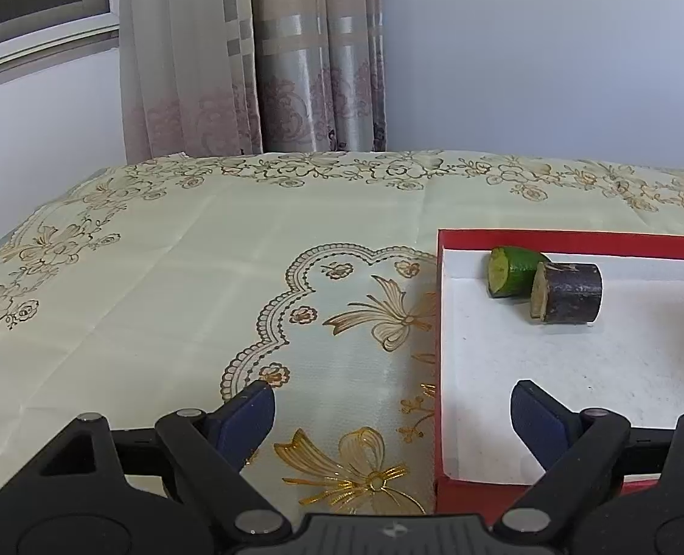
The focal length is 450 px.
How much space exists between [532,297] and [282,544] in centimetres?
23.0

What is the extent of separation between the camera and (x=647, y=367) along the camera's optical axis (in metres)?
0.202

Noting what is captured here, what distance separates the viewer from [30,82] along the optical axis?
626mm

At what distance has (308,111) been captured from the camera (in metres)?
0.817

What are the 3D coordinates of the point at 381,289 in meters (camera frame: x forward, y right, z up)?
(0.293, 0.026, -0.008)

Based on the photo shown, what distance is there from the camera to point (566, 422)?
9.5 cm

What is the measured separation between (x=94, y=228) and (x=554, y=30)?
1.000 meters

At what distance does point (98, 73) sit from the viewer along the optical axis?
732 millimetres

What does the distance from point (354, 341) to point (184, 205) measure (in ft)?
0.896

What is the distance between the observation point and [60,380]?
0.240m

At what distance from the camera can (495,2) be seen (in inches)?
35.50

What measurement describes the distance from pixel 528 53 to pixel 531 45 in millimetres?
22

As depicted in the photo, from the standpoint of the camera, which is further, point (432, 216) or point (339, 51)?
point (339, 51)

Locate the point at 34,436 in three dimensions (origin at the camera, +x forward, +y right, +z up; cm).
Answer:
(20.2, -17.5, -8.7)

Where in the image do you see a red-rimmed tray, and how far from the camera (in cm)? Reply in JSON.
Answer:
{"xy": [611, 241], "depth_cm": 26.6}

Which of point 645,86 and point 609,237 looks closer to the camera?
point 609,237

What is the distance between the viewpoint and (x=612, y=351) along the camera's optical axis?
0.710ft

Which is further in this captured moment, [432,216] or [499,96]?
[499,96]
